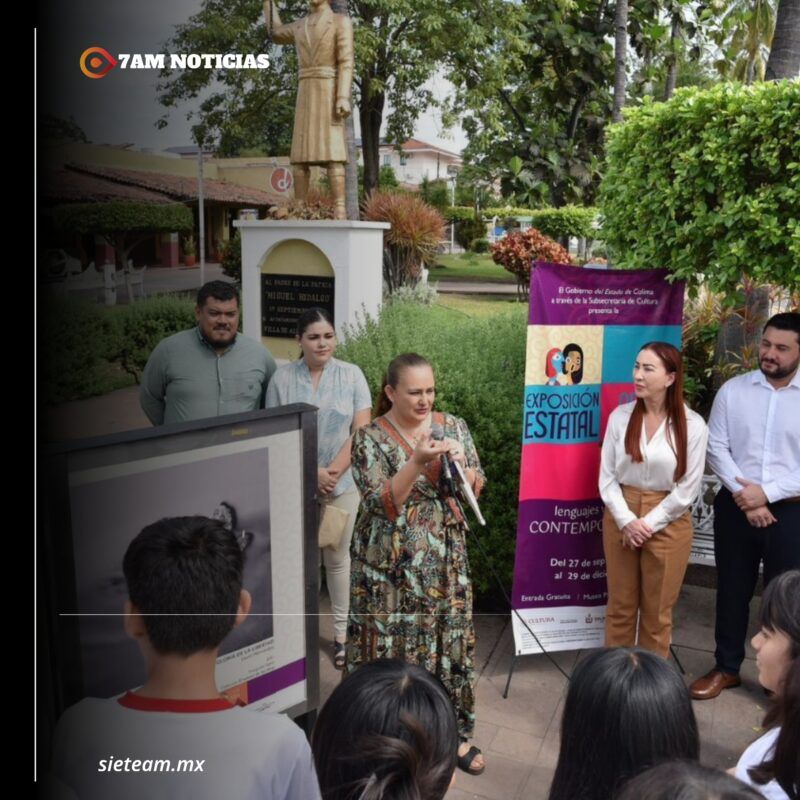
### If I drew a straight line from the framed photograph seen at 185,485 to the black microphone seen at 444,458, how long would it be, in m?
1.10 metres.

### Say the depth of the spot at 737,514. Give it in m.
5.43 metres.

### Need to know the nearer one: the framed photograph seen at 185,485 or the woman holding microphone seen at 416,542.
The framed photograph.

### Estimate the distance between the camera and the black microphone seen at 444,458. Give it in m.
4.37 metres.

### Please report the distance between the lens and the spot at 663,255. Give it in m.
5.24 metres.

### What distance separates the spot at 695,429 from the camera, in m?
5.19 metres.

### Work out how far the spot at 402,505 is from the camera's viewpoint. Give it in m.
4.56 metres.

